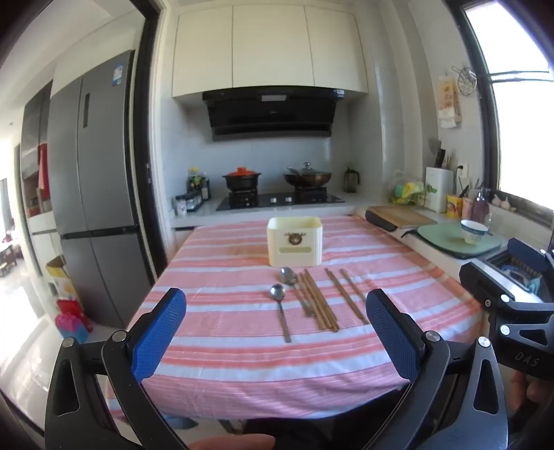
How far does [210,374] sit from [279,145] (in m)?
1.55

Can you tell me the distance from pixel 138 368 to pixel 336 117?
1.82 m

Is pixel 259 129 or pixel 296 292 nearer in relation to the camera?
pixel 296 292

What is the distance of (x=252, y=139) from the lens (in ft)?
4.97

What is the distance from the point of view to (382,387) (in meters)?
0.25

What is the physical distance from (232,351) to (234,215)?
2.647 ft

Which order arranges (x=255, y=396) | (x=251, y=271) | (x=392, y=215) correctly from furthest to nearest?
1. (x=392, y=215)
2. (x=251, y=271)
3. (x=255, y=396)

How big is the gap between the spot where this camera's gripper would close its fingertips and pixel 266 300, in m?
0.39

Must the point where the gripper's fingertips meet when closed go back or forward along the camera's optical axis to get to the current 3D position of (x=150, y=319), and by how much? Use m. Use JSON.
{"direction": "back", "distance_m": 0.054}

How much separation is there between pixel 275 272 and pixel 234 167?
1.16m

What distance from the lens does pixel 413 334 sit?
0.213 ft

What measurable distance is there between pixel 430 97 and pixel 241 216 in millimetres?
1368

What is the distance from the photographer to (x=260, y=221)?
109.3 cm

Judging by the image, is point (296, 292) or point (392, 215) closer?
point (296, 292)

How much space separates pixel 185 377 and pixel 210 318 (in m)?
0.17

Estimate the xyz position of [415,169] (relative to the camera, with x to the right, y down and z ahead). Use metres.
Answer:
(0.859, -0.364, 1.067)

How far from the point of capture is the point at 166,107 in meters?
0.96

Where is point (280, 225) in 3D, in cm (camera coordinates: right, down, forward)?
(1.9, -1.2, 72.4)

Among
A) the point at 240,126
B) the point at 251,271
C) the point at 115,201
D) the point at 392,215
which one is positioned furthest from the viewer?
the point at 240,126

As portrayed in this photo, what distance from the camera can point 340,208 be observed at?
3.702 feet

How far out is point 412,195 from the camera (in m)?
1.02

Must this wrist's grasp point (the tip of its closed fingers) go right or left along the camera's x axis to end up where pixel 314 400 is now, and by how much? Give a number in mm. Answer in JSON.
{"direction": "right", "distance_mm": 61}

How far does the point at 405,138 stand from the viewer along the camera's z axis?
1103 millimetres

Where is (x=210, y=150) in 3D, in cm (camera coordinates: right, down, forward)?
(-49.0, -59.6, 150.3)

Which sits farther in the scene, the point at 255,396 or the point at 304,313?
the point at 304,313

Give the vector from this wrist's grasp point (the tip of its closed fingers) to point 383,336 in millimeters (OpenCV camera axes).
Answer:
(52, 17, -47)

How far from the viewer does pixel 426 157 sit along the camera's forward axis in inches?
39.02
